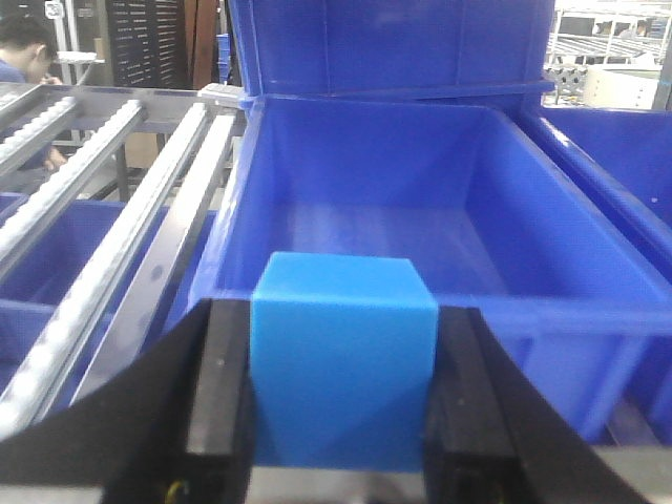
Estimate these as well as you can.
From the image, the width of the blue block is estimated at 34mm.
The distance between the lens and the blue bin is 776mm.
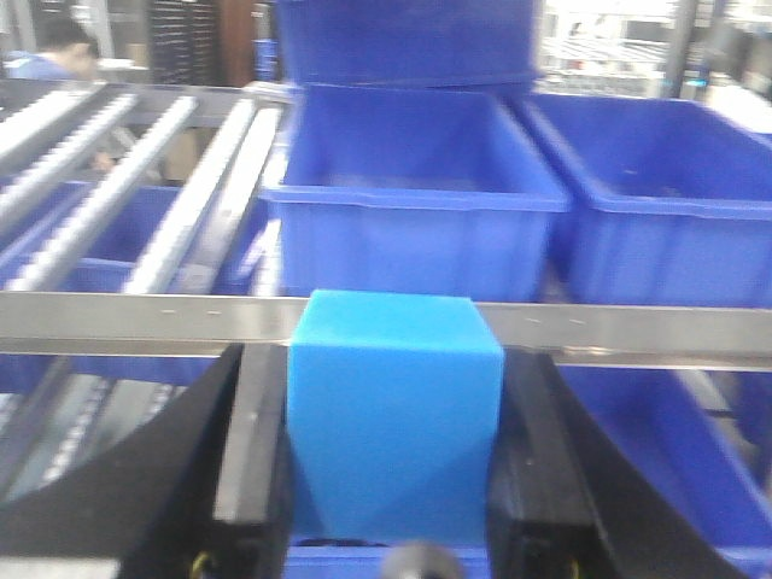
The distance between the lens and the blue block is 101mm.
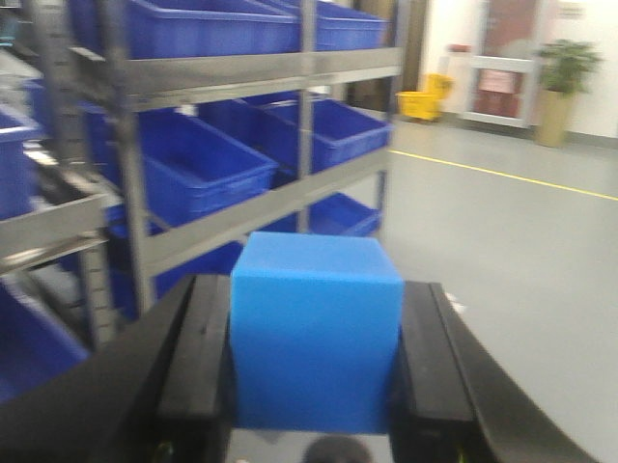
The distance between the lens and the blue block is 93mm.
